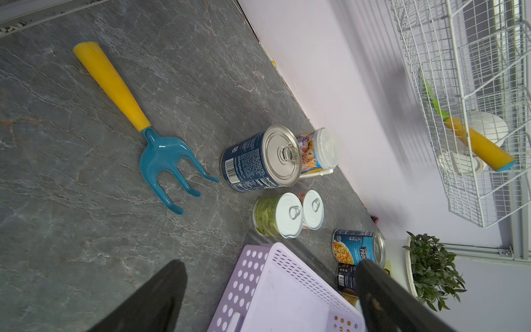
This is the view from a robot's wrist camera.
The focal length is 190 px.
Where does the blue garden fork near (161, 161) sit, left or right, with respect to the gripper?
A. right
B. left
Answer: B
Along the approach vector, what's the offset from the TCP to the blue garden fork near (161, 161)?
A. 33.1 cm
B. 23.2 cm
C. 11.4 cm
D. 16.3 cm
Answer: D
